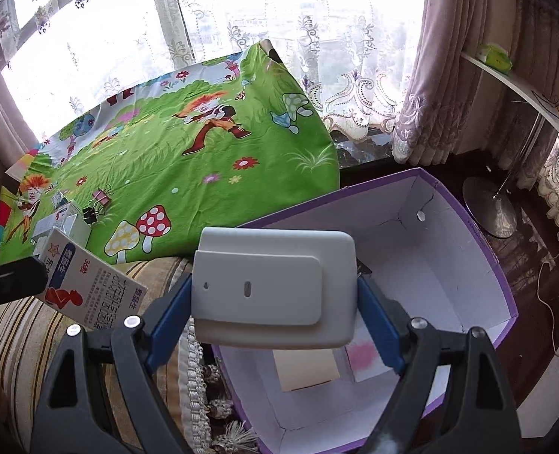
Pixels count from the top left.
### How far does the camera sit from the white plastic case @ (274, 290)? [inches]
4.1

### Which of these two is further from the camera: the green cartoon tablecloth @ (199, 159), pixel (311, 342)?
green cartoon tablecloth @ (199, 159)

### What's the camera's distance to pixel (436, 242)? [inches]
10.9

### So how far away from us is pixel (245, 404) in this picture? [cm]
15.6

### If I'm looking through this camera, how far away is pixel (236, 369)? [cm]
18.9

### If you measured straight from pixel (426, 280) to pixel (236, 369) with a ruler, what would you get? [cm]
28.4

